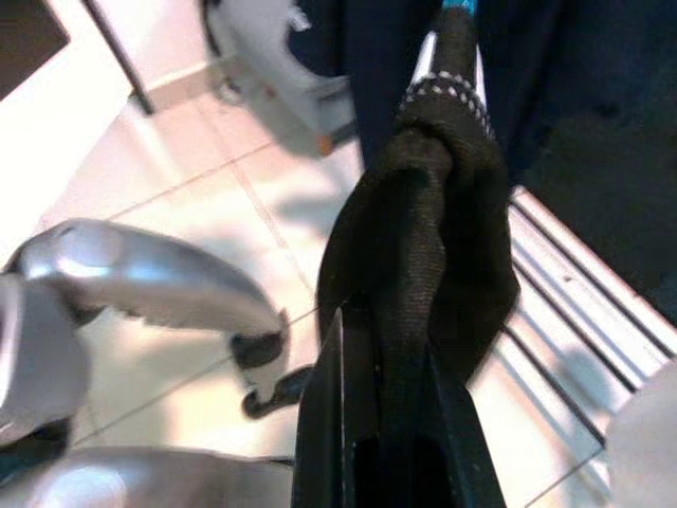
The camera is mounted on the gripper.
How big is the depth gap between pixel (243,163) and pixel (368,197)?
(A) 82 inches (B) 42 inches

(B)

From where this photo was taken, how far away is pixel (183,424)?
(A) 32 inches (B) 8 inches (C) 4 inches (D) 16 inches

(A)

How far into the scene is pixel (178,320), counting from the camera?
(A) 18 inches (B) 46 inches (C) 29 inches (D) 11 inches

(A)

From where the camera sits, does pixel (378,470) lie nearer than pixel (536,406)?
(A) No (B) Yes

(B)

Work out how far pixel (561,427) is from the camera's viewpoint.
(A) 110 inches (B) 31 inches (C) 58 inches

(B)

